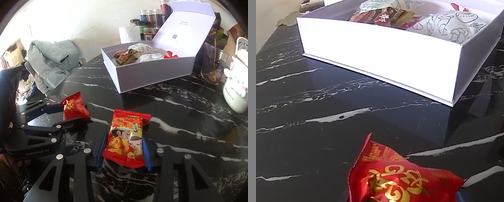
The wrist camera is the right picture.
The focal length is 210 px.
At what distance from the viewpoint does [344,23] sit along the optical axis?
8.17 inches

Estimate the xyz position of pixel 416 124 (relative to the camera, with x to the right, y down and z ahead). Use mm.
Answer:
(29, 19, 168)

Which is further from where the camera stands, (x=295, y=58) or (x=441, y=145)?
(x=295, y=58)

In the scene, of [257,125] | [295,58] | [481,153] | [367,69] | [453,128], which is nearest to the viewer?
[481,153]

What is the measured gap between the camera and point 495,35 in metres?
0.254

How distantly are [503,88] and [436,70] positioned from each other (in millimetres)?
89

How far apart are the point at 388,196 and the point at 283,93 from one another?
182mm

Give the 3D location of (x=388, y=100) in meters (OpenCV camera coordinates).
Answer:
(0.008, -0.001, 0.196)

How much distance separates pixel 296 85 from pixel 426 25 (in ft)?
0.555

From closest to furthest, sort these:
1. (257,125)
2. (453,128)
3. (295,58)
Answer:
1. (453,128)
2. (257,125)
3. (295,58)

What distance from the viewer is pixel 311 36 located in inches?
10.19

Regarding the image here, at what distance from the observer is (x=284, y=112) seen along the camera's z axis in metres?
0.199

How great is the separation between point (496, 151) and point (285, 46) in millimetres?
352

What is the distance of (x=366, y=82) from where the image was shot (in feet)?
0.724

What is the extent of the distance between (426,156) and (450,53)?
80mm

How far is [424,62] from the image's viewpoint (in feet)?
0.581

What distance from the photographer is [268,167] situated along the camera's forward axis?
14.8cm

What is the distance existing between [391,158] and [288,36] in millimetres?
368

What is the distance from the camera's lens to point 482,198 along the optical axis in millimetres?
112

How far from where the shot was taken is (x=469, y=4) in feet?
1.047

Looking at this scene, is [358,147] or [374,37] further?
[374,37]

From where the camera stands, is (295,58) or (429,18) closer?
(429,18)

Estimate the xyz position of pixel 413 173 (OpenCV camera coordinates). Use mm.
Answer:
(17, 37, 103)
